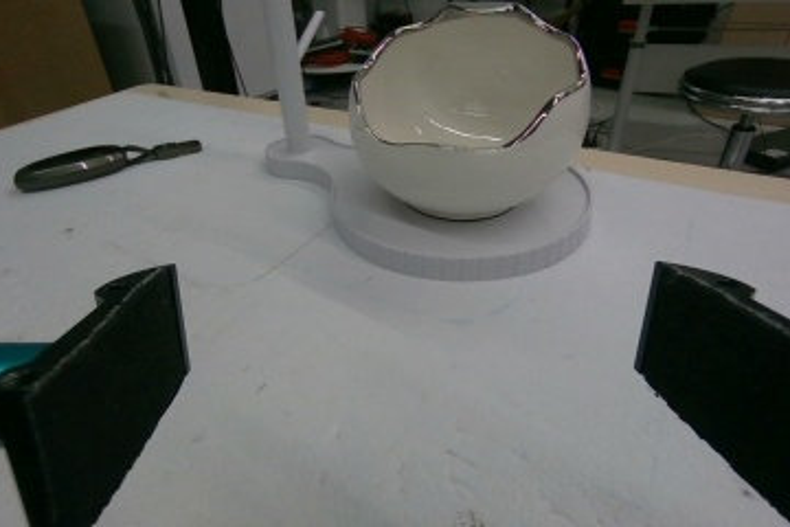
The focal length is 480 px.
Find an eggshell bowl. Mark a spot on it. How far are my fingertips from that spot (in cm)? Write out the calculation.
Where the fingertips would meet: at (396, 299), depth ≈ 11.2 cm
Eggshell bowl: at (470, 84), depth ≈ 30.1 cm
Forward = object depth - fingertip depth = 30.1 - 11.2 = 18.9 cm
Right of the fingertips ≈ 6.2 cm
Down from the fingertips ≈ -12.2 cm
Total distance = √(forward² + right² + down²) = √(18.9² + 6.2² + (-12.2)²) = 23.3 cm
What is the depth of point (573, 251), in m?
0.27
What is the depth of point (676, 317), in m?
0.08
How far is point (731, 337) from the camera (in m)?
0.07
